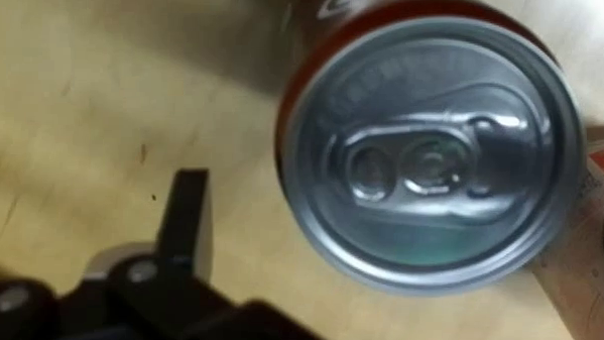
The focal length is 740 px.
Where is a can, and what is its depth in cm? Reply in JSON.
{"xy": [428, 138], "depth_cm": 13.6}
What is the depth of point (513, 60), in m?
0.133
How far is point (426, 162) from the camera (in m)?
0.137
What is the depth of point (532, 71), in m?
0.134
